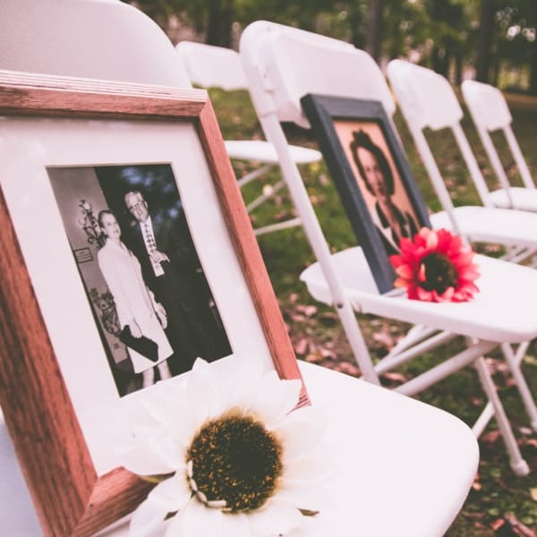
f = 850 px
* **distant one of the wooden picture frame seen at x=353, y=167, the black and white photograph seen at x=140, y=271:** wooden picture frame
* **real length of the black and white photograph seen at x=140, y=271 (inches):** 6.8
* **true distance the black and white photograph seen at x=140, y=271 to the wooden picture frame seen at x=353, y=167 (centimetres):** 48.5
